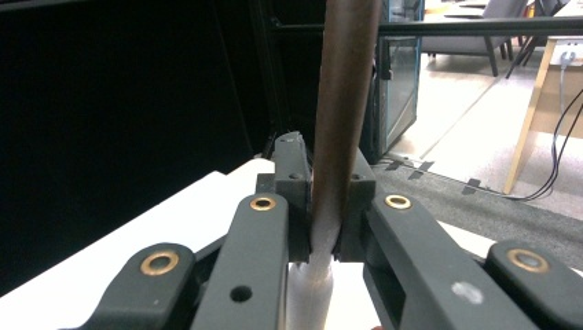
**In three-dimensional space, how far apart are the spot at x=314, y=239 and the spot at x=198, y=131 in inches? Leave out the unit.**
49.0

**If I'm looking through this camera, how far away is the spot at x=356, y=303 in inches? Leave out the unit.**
12.3

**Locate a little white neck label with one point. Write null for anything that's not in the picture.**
null

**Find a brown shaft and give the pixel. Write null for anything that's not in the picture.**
x=343, y=116

